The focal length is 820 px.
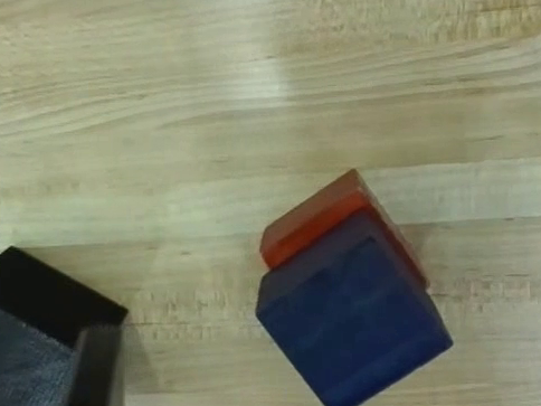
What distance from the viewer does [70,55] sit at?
0.38 meters

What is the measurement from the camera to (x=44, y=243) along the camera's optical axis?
39.4 cm

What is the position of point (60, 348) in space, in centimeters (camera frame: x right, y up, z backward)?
(-8.6, -6.0, -32.8)

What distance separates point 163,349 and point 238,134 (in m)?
0.11

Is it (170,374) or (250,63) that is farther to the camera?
(170,374)

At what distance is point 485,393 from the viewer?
15.56 inches

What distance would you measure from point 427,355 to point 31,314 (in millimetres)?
163

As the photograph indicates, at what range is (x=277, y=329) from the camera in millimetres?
289

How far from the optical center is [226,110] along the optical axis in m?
0.38

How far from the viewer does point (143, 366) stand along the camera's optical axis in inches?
15.85

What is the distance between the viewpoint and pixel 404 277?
0.28 metres

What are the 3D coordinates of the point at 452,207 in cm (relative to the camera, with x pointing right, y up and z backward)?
(8.1, -0.3, -37.9)

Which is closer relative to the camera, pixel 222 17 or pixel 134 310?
pixel 222 17

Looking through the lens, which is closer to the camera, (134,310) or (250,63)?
(250,63)

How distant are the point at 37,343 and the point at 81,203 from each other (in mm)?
84

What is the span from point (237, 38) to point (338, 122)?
0.06 m

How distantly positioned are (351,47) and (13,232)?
0.18 m

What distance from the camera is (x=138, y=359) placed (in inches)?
15.83

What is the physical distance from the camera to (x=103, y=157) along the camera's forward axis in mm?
384

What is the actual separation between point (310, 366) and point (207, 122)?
13.7 cm

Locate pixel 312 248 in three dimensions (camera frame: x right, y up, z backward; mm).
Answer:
(16, -18, -320)
